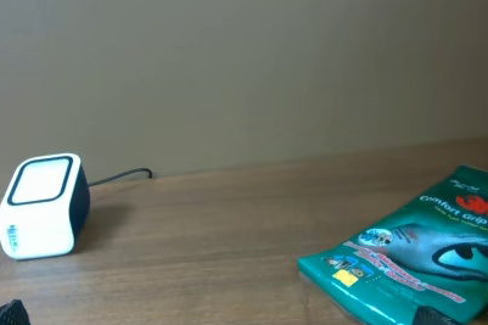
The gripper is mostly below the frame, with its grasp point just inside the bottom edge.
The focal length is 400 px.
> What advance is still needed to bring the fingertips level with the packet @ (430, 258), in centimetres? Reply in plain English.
Depth-wise, along the approach, the packet @ (430, 258) lies in front of the fingers by 22.7 cm.
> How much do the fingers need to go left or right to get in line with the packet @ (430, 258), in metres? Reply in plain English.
In the left-right direction, the packet @ (430, 258) is displaced from the claw by 0.192 m to the right.
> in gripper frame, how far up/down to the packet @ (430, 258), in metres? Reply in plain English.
The up/down move of the end effector in its own frame that lines it up with the packet @ (430, 258) is 0.145 m down.
